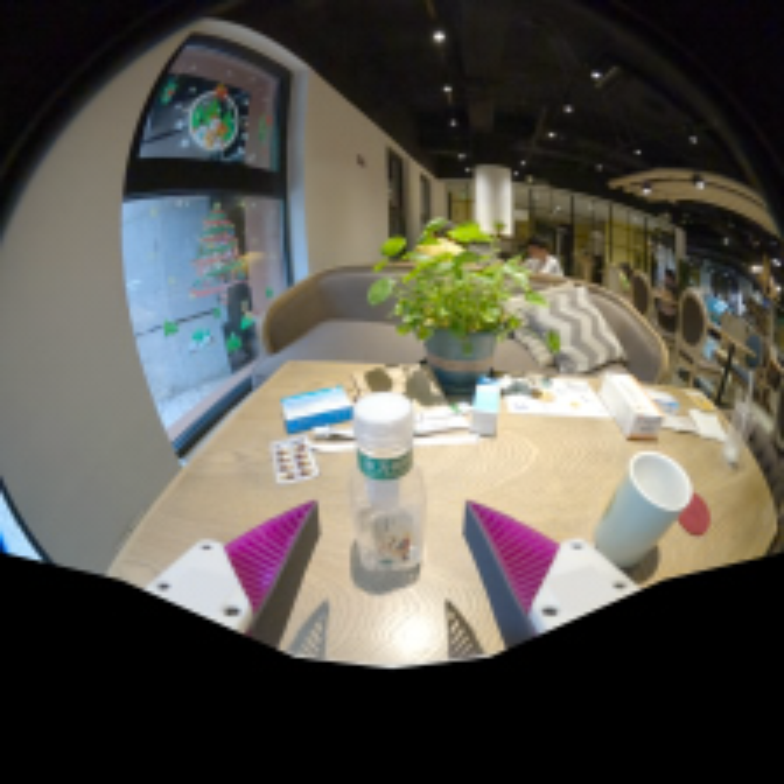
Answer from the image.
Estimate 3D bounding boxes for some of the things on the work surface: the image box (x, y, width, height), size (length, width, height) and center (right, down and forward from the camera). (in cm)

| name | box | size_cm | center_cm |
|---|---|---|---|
| clear pill bottle | [350, 392, 77, 178] | [5.4, 4.2, 16.3] | [-0.4, 8.6, 22.2] |

